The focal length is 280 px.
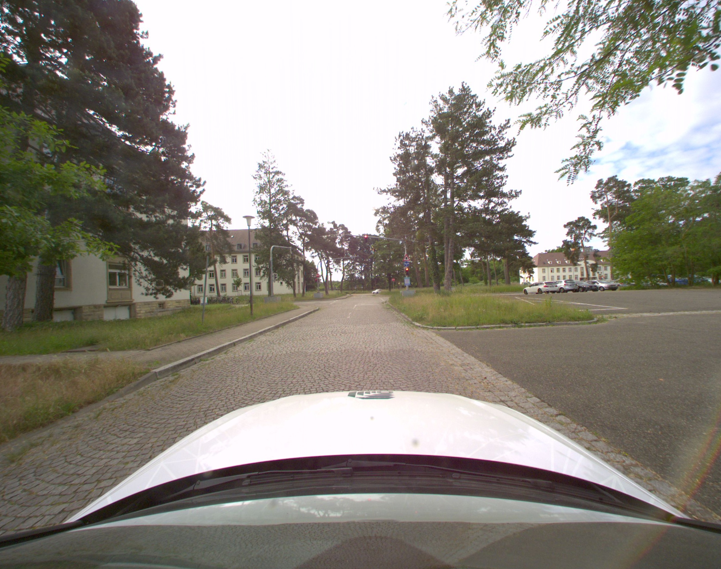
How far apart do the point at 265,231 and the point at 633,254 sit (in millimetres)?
46575

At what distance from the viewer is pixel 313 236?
154 feet

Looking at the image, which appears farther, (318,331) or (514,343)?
(318,331)

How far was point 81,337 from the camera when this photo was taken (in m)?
8.55

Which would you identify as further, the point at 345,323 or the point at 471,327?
the point at 345,323

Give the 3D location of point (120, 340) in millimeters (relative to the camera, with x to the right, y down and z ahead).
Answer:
(-6729, 1542, 7954)

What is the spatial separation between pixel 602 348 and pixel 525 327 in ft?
11.4

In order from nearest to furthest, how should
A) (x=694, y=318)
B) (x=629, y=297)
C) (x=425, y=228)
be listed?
(x=694, y=318)
(x=629, y=297)
(x=425, y=228)

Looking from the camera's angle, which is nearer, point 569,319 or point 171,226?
point 569,319

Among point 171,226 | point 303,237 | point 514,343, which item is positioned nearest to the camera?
point 514,343

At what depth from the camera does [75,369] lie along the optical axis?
531cm

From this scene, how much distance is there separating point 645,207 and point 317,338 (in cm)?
3677

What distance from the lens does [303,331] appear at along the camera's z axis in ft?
34.8

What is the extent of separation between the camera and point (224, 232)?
195ft

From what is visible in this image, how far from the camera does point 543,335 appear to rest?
7523 millimetres

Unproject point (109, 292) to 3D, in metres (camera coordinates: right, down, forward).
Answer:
(-18.48, 0.56, 20.91)

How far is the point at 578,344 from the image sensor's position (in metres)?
6.27

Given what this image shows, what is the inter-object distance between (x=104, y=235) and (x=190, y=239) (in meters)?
4.12

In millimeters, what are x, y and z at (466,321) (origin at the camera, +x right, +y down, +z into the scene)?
(3959, 1354, 10198)

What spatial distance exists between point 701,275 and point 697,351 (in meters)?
32.3

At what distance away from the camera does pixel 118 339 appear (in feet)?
26.7

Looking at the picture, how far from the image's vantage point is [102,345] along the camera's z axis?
7626 millimetres

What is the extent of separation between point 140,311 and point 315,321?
1885cm
